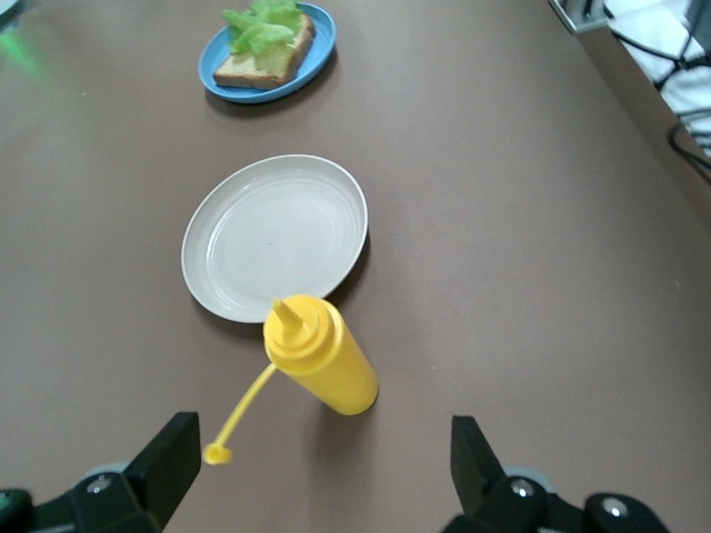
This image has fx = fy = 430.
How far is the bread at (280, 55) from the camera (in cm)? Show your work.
Actual span ≈ 13.2 cm
Edge pixels: (228, 86), (313, 37)
Span in the image = √((313 - 228)² + (86 - 37)²) = 98 px
Depth = focal length × actual span / span in the image = 430 × 13.2 / 98 = 57.9 cm
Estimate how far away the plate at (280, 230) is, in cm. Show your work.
Actual span ≈ 19.8 cm
Edge pixels: (183, 273), (365, 198)
Span in the image = √((365 - 183)² + (273 - 198)²) = 197 px
Depth = focal length × actual span / span in the image = 430 × 19.8 / 197 = 43.2 cm
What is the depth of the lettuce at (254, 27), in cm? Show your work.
Actual span ≈ 9.7 cm
Edge pixels: (230, 33), (299, 17)
Span in the image = √((299 - 230)² + (33 - 17)²) = 71 px
Depth = focal length × actual span / span in the image = 430 × 9.7 / 71 = 58.7 cm
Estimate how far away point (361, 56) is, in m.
0.56
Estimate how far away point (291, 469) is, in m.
0.35
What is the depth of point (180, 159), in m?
0.55
